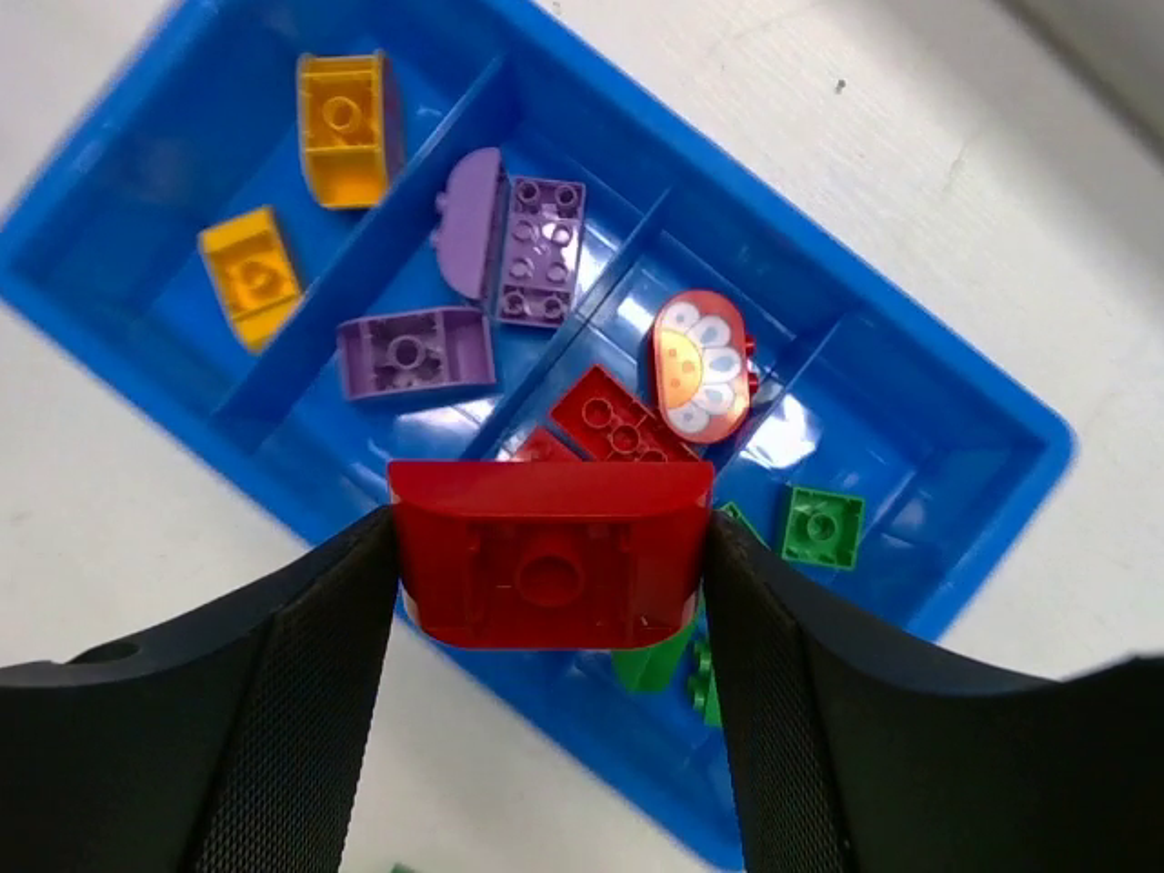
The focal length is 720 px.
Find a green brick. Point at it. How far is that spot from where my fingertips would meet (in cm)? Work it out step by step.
Where the fingertips would meet: at (552, 526), depth ≈ 14.9 cm
Green brick: at (822, 528), depth ≈ 30.9 cm
Forward = object depth - fingertip depth = 30.9 - 14.9 = 16.0 cm
Right of the fingertips ≈ 11.1 cm
Down from the fingertips ≈ 1.9 cm
Total distance = √(forward² + right² + down²) = √(16.0² + 11.1² + 1.9²) = 19.6 cm
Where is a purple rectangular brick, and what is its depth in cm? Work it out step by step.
Location: (422, 350)
Opposite edges: (341, 360), (489, 343)
Size in the image = √((489 - 341)² + (360 - 343)²) = 149 px
True size ≈ 6.1 cm
Distance = focal length · true size / size in the image = 720 · 6.1 / 149 = 29.5 cm
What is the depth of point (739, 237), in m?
0.27
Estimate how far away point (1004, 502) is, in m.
0.25
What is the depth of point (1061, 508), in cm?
33.0
